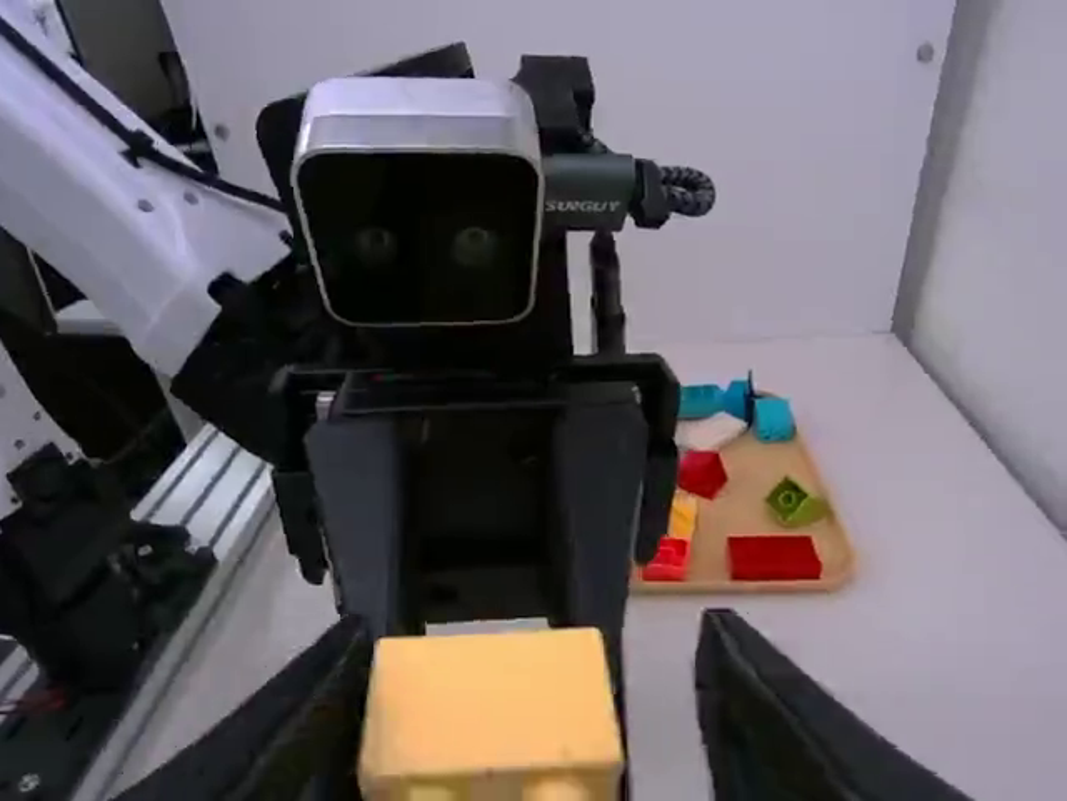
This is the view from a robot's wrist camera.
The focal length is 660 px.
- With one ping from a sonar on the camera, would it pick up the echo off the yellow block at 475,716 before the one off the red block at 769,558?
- Yes.
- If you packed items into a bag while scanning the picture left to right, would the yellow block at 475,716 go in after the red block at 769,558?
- No.
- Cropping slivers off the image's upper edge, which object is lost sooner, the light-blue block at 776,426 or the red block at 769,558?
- The light-blue block.
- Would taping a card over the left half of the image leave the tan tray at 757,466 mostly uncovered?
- Yes.
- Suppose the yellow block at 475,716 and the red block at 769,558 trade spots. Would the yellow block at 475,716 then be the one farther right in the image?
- Yes.
